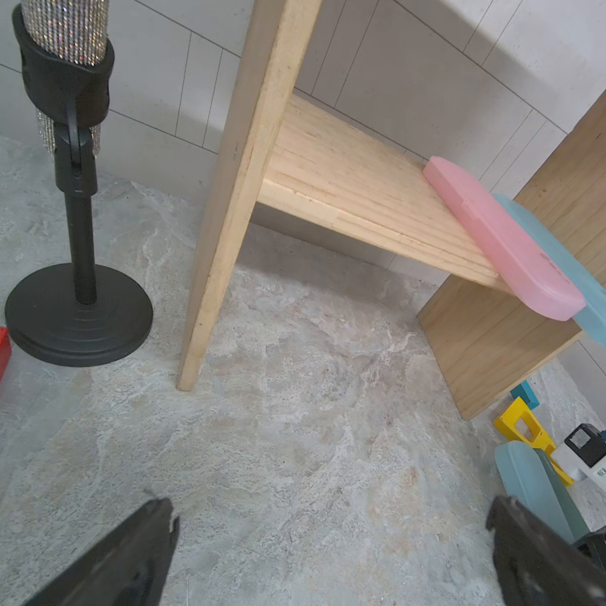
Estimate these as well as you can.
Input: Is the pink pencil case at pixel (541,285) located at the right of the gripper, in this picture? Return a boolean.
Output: true
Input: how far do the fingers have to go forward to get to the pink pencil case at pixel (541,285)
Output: 18.5 centimetres
